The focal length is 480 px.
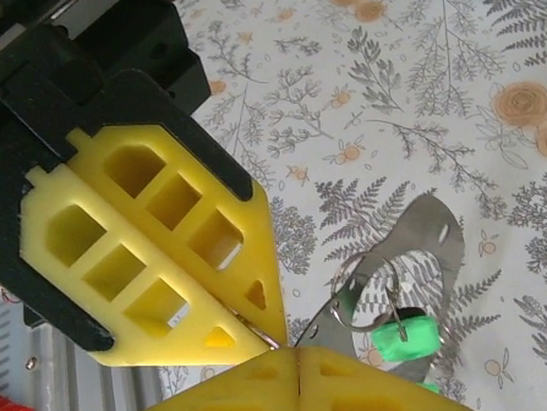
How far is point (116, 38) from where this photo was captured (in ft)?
0.432

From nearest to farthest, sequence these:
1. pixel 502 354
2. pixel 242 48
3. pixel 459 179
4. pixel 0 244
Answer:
pixel 0 244 < pixel 502 354 < pixel 459 179 < pixel 242 48

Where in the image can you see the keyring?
(431,242)

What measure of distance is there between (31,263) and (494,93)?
34.6cm

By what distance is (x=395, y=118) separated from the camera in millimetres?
373

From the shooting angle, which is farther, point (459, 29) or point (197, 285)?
point (459, 29)

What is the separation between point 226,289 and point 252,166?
0.993ft

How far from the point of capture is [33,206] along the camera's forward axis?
3.87 inches

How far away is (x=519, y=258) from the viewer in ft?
0.952

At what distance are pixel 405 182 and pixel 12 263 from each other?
0.289 m

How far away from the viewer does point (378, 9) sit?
0.438m

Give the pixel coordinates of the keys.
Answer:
[405, 334]

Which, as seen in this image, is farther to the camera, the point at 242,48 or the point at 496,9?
the point at 242,48

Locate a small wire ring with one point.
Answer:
[368,290]

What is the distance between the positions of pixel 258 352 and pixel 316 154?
292mm

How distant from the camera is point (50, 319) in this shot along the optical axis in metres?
0.098

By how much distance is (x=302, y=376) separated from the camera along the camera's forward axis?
7.8cm

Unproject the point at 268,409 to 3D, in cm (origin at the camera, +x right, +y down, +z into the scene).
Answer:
(-0.1, 2.9, 7.0)

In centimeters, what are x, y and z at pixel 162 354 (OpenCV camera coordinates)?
(-2.3, 3.1, 10.2)

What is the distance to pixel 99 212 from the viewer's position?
0.326ft
